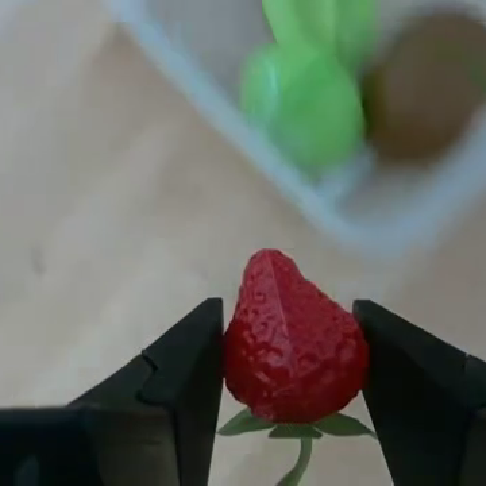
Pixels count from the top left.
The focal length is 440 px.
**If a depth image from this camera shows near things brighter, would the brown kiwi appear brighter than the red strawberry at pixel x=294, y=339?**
no

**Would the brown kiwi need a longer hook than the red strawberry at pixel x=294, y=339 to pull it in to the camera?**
yes

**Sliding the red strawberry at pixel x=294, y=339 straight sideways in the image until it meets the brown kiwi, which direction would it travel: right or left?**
right

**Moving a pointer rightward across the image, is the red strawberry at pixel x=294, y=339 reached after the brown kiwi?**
no

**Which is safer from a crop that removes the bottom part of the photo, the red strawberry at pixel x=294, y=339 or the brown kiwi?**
the brown kiwi

